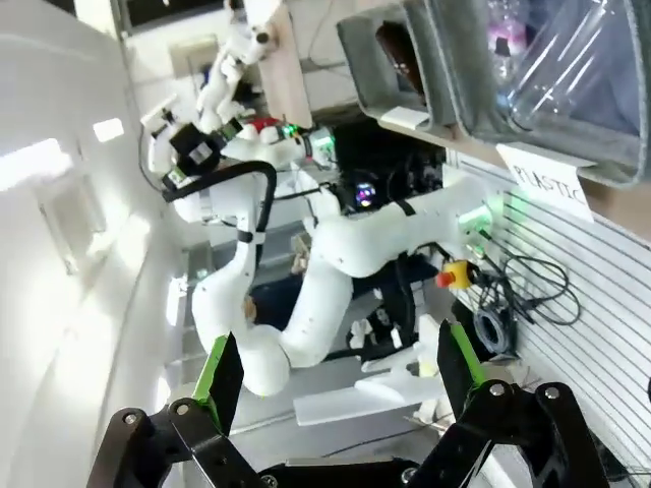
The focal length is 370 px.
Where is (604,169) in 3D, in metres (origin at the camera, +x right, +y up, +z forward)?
(0.280, 0.082, 0.292)

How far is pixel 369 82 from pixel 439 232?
36.6 cm

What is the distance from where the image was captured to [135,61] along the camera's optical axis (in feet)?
15.522

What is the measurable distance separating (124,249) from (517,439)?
419.7cm

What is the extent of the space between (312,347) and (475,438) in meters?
0.681

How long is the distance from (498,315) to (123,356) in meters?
3.070

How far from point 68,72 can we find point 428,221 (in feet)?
13.193

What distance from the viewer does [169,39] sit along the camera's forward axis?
470.2cm

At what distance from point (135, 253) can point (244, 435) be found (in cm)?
241.3

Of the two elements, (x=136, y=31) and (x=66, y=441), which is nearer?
(x=66, y=441)

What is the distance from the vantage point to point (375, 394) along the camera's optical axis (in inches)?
38.47

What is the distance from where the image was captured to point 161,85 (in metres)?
5.019

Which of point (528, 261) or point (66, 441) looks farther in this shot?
point (66, 441)

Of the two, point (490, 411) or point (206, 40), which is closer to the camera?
point (490, 411)

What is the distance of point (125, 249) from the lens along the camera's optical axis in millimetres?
3673

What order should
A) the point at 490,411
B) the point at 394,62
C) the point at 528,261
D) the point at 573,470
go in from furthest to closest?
1. the point at 528,261
2. the point at 394,62
3. the point at 490,411
4. the point at 573,470

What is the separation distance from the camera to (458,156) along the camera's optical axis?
0.867m

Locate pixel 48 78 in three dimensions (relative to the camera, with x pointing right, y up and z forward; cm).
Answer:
(-254.5, 157.9, 245.5)

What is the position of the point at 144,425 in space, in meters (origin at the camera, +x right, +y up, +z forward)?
(-0.055, -0.053, 0.094)

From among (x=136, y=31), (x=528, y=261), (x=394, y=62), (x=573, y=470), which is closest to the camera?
(x=573, y=470)

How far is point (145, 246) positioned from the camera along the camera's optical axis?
4412mm

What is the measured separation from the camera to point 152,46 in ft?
15.368

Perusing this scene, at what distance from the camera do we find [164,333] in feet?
13.442
